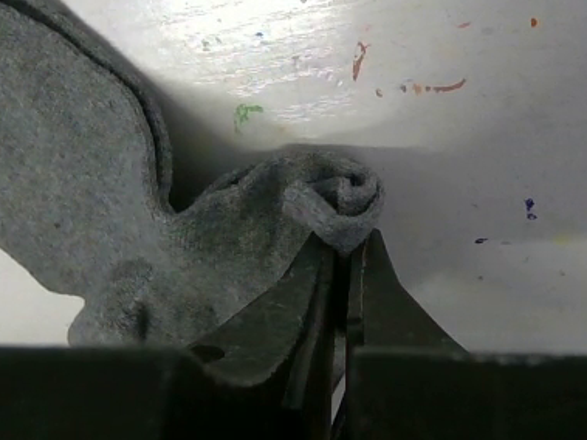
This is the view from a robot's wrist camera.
1. What's the z-distance of the small curl at (335, 186) from the camera? Round it.
Estimated at 14 cm.
